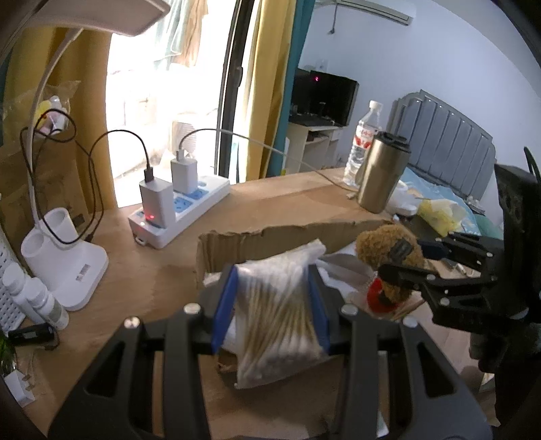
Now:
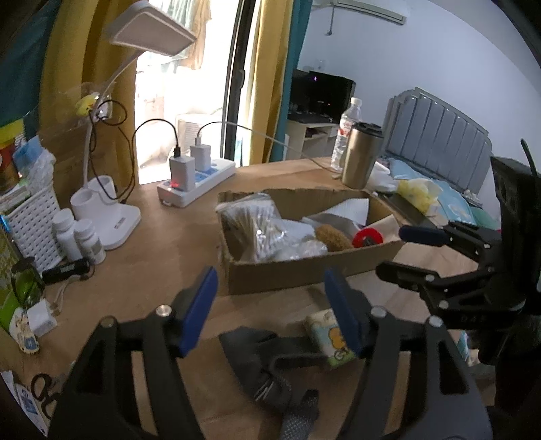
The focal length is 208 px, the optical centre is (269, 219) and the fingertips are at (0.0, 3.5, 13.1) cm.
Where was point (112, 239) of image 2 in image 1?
[74, 297]
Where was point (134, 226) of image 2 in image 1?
[99, 277]
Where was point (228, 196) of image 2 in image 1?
[212, 241]
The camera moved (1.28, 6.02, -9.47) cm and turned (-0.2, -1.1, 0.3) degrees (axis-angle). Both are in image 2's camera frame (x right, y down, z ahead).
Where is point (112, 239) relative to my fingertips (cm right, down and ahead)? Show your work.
Same point in image 1: (74, 297)
Lens distortion: too large to triangulate
Depth by eye: about 24.0 cm
Right of the camera: about -23.1 cm
Down from the camera: about 3.0 cm
Offset = (right, down, depth) - fingertips = (-23.1, 3.0, 24.0) - (0.0, 3.5, 13.1) = (-23.1, -0.5, 10.9) cm
Is that point where the fingertips would close? no
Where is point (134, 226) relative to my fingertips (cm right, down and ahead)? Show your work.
Same point in image 1: (99, 277)
Lens distortion: too large to triangulate
Depth by eye: about 28.0 cm
Right of the camera: about -21.5 cm
Down from the camera: about 1.1 cm
Offset = (right, down, depth) - fingertips = (-21.5, 1.1, 28.0) - (0.0, 3.5, 13.1) = (-21.5, -2.4, 14.9) cm
Is that point where the fingertips would close? no
